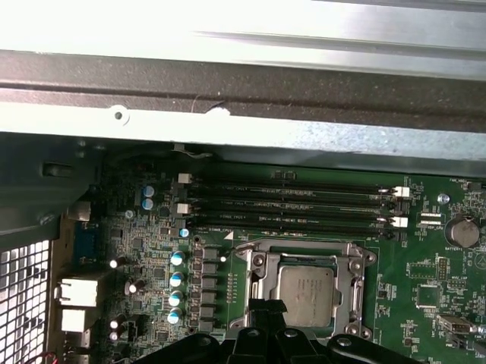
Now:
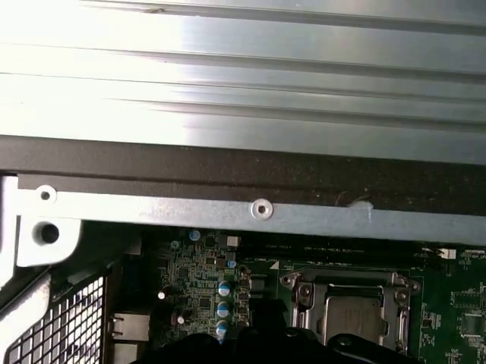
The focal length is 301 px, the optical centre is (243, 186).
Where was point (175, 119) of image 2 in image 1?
hidden
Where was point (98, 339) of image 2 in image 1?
[43, 302]
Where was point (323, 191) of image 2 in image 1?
[178, 97]
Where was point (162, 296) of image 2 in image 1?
[114, 265]
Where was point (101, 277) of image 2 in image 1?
[46, 241]
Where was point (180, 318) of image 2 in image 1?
[132, 286]
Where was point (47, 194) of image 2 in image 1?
out of view
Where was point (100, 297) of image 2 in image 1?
[45, 261]
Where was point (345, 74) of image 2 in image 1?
[305, 47]
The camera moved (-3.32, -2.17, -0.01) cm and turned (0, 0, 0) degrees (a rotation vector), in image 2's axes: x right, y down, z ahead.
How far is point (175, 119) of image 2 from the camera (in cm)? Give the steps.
Match in image 1: hidden, so can't triangulate
Estimated depth ≈ 24.6 cm
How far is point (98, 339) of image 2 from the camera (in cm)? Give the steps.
Match in image 1: (43, 302)
Lens distortion: small
Without the rotation = (43, 302) rotated by (0, 0, 0) degrees = (43, 302)
Parallax in x = 43 - 98 = -55 px
Pixels from centre = 43 - 243 = -200 px
Depth = (focal length × move right - pixels from centre × move ahead) / parallax = (301 × (-3.32) - (-200) × (-0.01)) / (-55) = (-999.32 - 2) / (-55) = -1001.32 / (-55) = 18.2 cm
